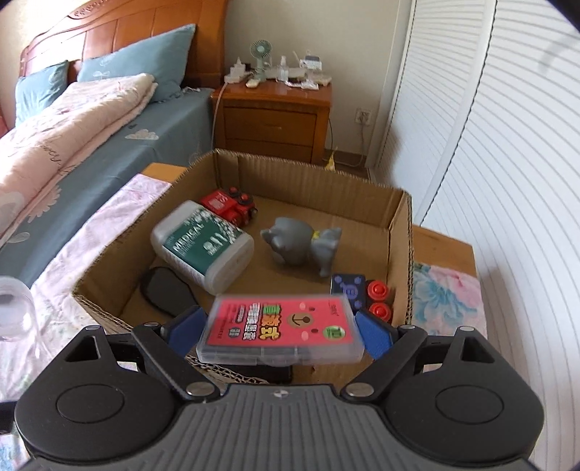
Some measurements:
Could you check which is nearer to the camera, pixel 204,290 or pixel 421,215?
Pixel 204,290.
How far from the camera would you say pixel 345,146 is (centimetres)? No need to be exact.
142cm.
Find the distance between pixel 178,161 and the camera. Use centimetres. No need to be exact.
84cm.
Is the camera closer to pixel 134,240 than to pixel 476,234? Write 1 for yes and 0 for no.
1
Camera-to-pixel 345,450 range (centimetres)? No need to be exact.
4cm.
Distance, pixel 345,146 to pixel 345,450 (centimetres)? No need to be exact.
155cm.
